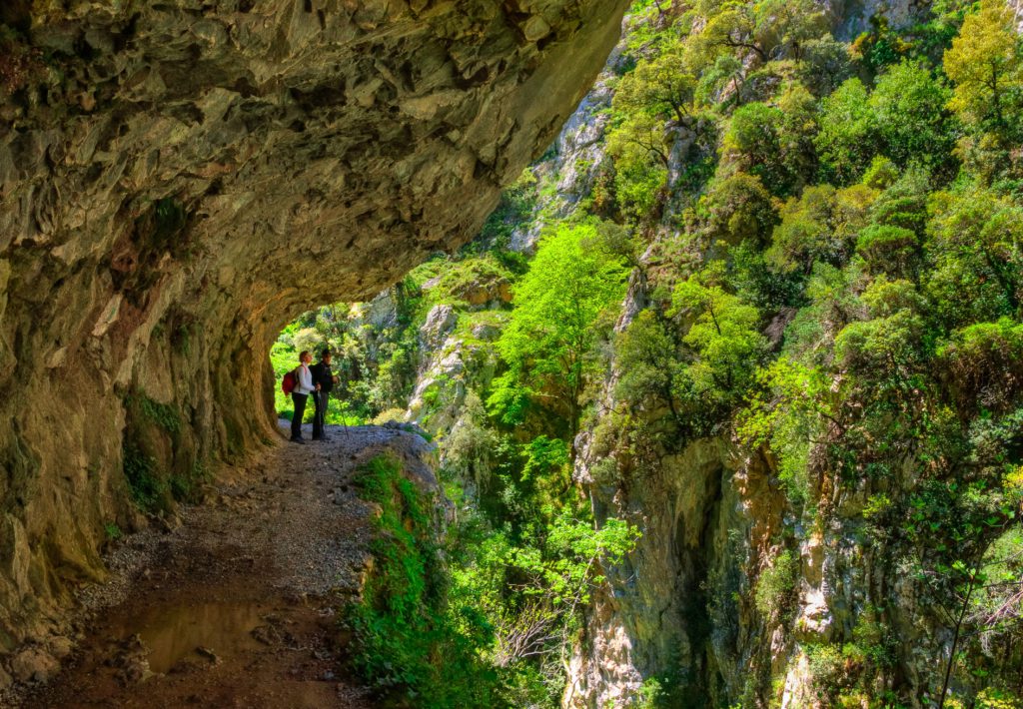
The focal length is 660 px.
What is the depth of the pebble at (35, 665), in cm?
449.2
